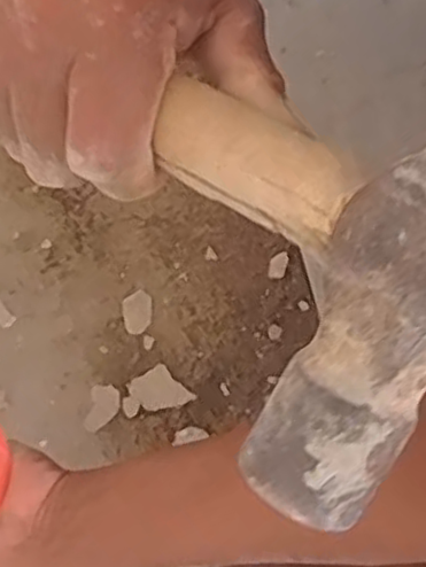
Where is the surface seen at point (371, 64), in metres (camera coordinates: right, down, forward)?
(0.112, -0.153, 0.550)

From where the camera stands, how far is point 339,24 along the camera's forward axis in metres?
0.56

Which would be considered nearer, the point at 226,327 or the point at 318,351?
the point at 318,351

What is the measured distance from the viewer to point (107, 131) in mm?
217

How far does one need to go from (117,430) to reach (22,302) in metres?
0.12

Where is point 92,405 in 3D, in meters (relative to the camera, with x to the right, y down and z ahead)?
(-0.085, 0.087, 0.552)

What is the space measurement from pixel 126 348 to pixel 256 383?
0.320 feet

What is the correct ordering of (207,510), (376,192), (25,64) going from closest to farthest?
(376,192) < (25,64) < (207,510)

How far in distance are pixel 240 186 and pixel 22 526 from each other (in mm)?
265

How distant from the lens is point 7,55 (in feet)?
0.74

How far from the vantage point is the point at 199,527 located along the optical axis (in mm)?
371

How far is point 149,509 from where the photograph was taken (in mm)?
383

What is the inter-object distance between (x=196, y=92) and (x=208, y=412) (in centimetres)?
36.1

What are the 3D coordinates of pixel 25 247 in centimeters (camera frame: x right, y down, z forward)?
(-13.8, -2.6, 58.9)

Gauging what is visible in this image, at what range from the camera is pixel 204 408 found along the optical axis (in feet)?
1.81

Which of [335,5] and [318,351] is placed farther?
[335,5]

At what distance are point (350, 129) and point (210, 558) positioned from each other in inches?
12.30

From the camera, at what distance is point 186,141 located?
0.22 m

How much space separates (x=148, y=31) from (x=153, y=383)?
364 millimetres

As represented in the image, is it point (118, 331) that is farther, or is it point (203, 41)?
point (118, 331)

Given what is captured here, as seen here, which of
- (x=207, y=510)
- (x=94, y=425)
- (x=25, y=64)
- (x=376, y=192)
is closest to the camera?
(x=376, y=192)

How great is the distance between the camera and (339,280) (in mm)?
187

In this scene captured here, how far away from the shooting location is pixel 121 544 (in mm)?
384
